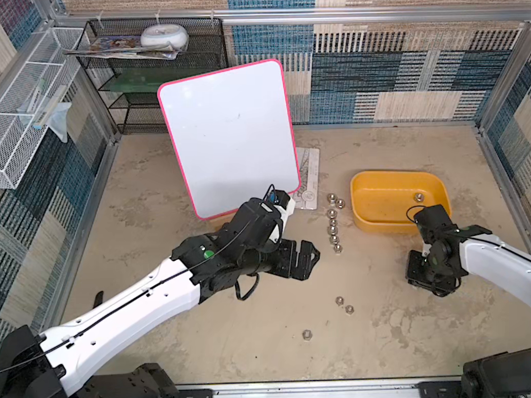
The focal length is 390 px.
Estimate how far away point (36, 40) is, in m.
0.879
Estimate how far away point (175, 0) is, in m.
0.937
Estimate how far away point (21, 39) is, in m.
0.859
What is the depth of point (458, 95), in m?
1.187
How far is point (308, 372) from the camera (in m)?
0.794
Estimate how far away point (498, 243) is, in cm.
61.5
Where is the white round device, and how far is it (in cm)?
(153, 37), 90.6 cm
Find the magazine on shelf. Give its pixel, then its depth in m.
(119, 47), 0.932 m
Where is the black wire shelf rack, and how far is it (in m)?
(129, 90), 0.939 m
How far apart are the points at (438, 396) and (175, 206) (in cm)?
74.1
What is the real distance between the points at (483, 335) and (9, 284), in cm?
100.3
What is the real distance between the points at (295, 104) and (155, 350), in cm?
75.8
